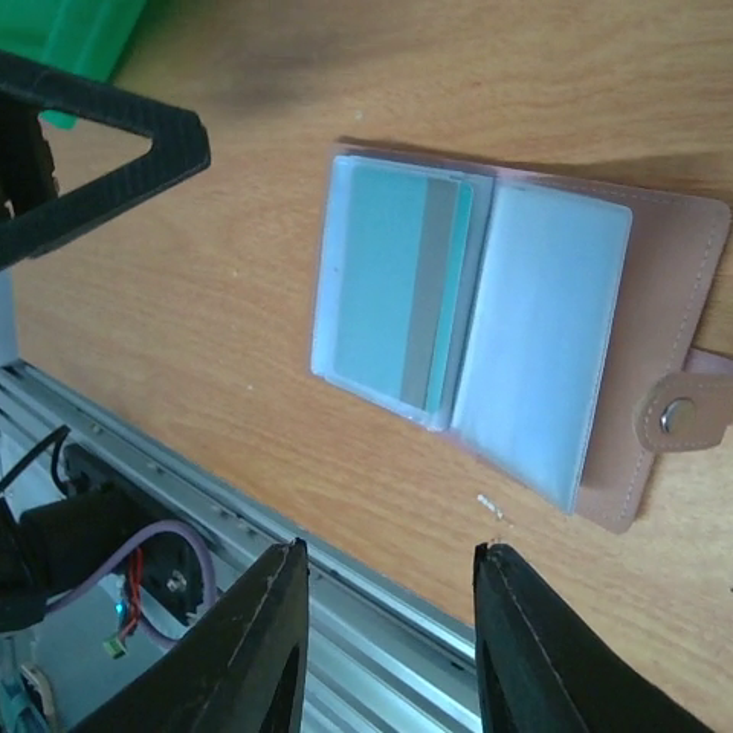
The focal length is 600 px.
Copying the photo's arrangement of the metal rail near (362, 611) and the snap strap near (689, 413) onto a shelf, which side would the metal rail near (362, 611) occupy, left or right?
Answer: Left.
From the camera's view, which of left or right makes the statement 'the snap strap near (689, 413) lies to the ___ of the metal rail near (362, 611)' untrue?
Answer: Left.
Towing the metal rail near (362, 611) and the snap strap near (689, 413) away from the lens together, is the snap strap near (689, 413) the trailing one?
Answer: Yes.
In a camera coordinate system whose z axis points into the scene, would the snap strap near (689, 413) sit at a lower z than the metal rail near (362, 611)?
Answer: Yes.
